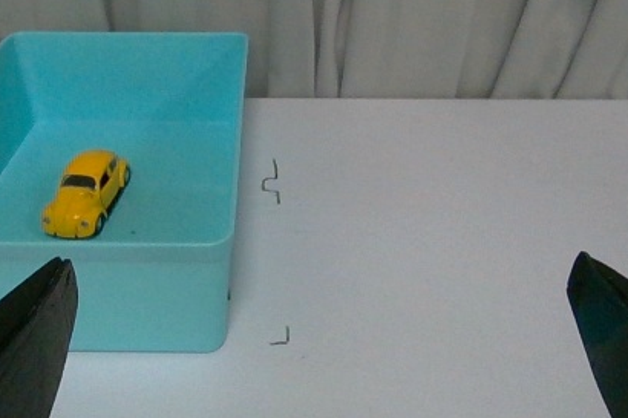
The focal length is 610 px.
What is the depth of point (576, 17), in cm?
62.1
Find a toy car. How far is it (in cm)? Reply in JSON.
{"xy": [97, 175], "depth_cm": 47.7}
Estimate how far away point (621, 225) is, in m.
0.513
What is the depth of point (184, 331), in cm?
37.9
